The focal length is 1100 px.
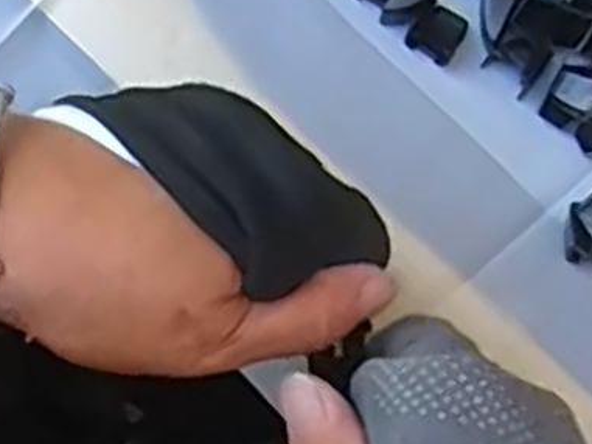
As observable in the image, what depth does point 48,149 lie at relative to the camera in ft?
0.901

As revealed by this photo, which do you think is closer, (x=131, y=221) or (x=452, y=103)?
(x=131, y=221)

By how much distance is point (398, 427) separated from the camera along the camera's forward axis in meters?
0.268

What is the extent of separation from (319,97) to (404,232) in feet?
0.195

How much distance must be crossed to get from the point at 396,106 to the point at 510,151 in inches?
1.71

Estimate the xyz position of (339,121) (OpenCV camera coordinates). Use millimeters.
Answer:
(15, -36, 394)

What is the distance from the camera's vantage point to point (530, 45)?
1.345 feet

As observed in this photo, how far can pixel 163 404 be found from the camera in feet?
1.724

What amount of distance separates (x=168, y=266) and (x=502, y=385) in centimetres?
8.8

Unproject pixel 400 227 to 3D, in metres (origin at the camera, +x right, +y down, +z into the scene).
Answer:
(0.036, 0.002, 0.379)

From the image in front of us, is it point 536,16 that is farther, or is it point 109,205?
point 536,16

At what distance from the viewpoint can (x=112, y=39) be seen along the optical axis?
393 millimetres

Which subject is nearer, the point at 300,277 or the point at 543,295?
the point at 300,277

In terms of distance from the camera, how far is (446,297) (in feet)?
1.228

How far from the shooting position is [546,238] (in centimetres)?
38.7

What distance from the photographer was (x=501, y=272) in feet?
1.250

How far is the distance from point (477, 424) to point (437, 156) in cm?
14.5

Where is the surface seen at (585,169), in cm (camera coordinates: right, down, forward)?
(10.2, -1.8, 39.5)

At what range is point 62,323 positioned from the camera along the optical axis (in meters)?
0.272

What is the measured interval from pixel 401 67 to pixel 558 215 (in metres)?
0.077

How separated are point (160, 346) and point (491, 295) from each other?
0.470 ft
